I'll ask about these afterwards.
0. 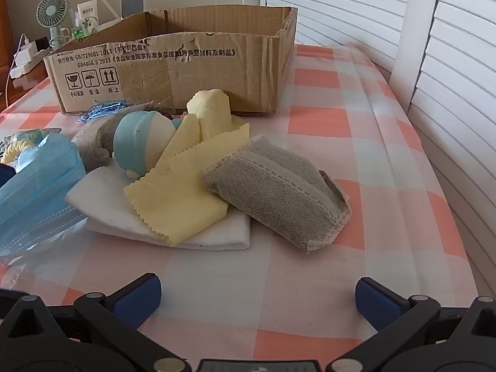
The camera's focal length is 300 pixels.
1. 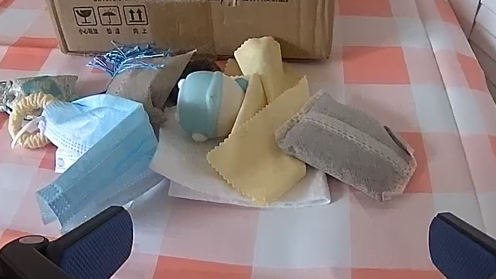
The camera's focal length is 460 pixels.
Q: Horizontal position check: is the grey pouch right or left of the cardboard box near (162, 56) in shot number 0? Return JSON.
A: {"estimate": "right"}
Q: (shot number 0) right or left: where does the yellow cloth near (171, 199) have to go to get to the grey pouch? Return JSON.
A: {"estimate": "right"}
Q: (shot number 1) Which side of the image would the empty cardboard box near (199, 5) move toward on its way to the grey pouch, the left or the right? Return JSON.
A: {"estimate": "right"}
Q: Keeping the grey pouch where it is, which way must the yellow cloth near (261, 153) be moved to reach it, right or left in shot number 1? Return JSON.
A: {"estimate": "right"}
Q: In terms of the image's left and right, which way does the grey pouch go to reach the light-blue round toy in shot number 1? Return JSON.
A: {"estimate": "left"}
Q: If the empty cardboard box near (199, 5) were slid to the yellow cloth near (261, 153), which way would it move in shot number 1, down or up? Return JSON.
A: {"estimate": "down"}
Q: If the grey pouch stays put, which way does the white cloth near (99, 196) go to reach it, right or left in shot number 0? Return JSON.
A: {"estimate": "right"}
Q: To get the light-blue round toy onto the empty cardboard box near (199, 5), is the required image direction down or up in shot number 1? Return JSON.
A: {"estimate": "up"}
